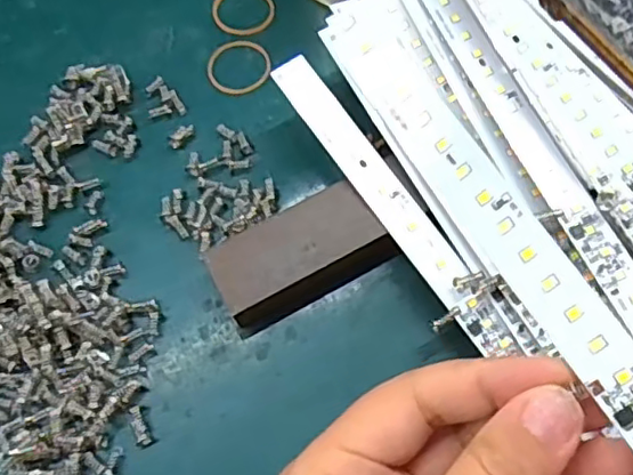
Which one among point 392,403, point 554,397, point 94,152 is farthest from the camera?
point 94,152

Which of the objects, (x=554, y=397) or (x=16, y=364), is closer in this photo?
(x=554, y=397)

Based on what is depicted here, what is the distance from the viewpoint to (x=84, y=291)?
0.965 feet

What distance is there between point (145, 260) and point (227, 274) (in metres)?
0.048

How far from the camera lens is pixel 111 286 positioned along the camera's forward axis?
298 millimetres

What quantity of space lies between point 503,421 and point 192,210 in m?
0.181

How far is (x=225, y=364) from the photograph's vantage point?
28.6 cm

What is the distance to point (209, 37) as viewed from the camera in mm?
351

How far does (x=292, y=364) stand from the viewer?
28.4 cm

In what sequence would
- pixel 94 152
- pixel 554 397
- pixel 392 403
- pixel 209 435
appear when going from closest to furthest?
pixel 554 397
pixel 392 403
pixel 209 435
pixel 94 152

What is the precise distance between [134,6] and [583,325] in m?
0.288

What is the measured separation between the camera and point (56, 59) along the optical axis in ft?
1.141

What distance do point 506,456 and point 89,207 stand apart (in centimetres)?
22.4

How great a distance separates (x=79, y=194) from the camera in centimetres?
31.6

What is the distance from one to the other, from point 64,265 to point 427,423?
7.24 inches

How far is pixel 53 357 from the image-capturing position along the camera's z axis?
283mm

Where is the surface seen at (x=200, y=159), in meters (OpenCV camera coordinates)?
(-0.055, -0.037, 0.320)

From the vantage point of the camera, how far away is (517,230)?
0.187 meters

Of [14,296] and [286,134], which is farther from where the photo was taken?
[286,134]

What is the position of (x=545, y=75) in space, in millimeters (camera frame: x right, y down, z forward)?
(101, -71, 291)

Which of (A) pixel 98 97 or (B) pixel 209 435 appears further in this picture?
(A) pixel 98 97

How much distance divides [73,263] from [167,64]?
111mm

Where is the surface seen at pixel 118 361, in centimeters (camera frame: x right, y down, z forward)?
(-8.2, 5.1, 28.5)
